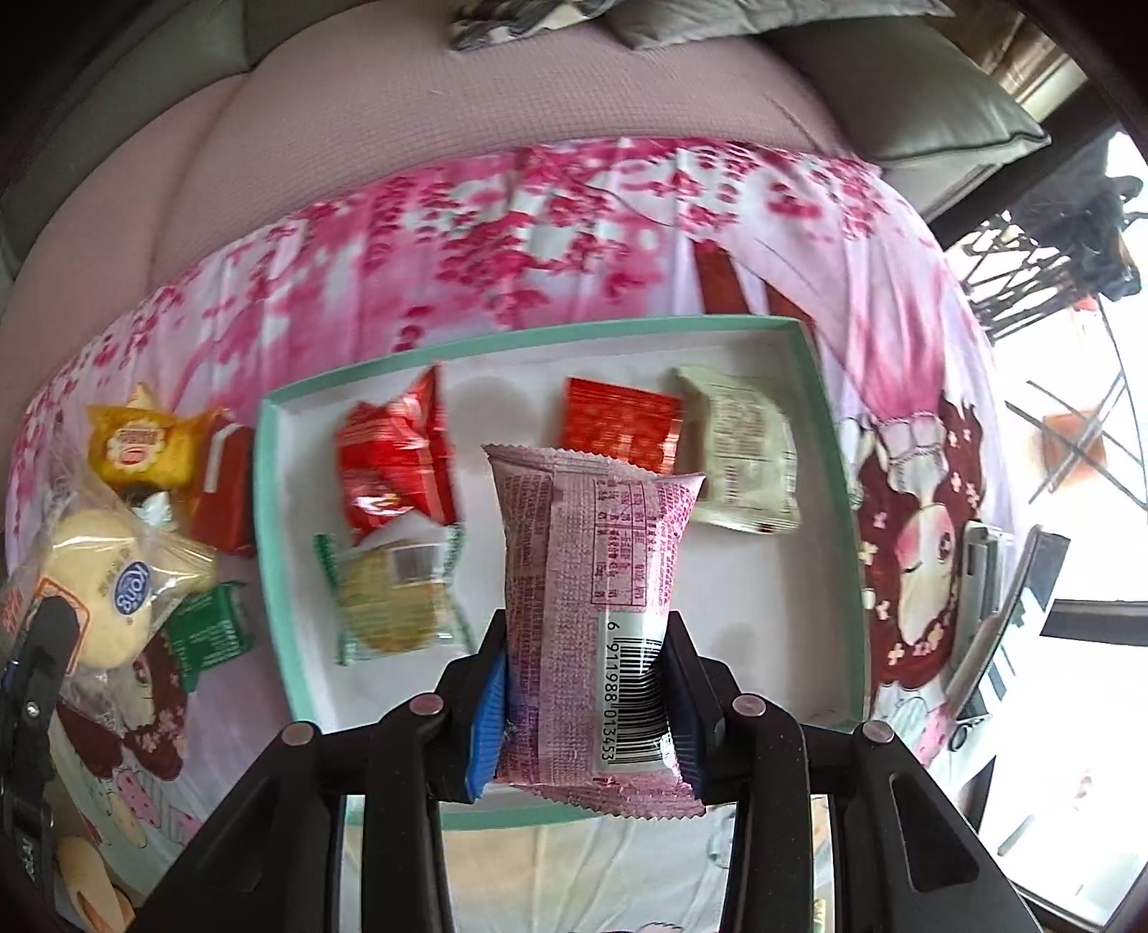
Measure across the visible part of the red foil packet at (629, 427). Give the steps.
Actual size ≈ 5.8 cm
Edges: (565, 413), (678, 438)
Apparent size = √((678 - 565)² + (438 - 413)²) = 116 px
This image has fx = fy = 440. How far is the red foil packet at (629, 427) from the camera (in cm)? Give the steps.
Distance = focal length × actual size / apparent size = 440 × 5.8 / 116 = 22.0 cm
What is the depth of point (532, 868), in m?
0.199
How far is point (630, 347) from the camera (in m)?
0.223
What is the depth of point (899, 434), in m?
0.241
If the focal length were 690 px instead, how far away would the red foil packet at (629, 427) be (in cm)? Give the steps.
Distance = focal length × actual size / apparent size = 690 × 5.8 / 116 = 34.5 cm
